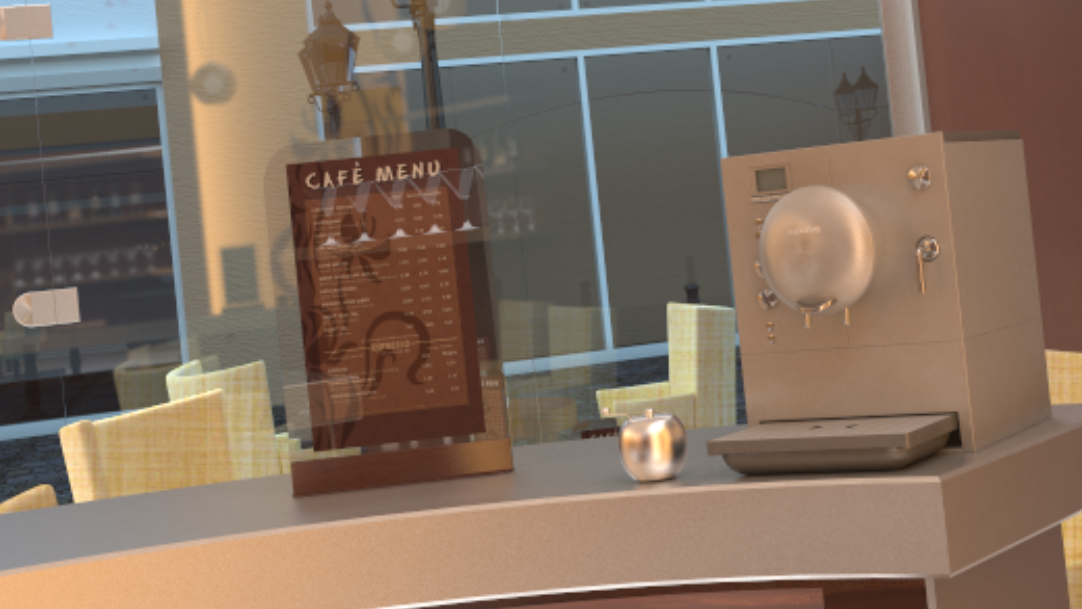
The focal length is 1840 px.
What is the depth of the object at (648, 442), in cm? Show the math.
Endpoints: (650, 409), (650, 482)
Physical span ≈ 7.9 cm
Span in pixels = 482 - 409 = 73 px
Distance = focal length · physical span / span in pixels = 1840 · 7.9 / 73 = 199.1 cm
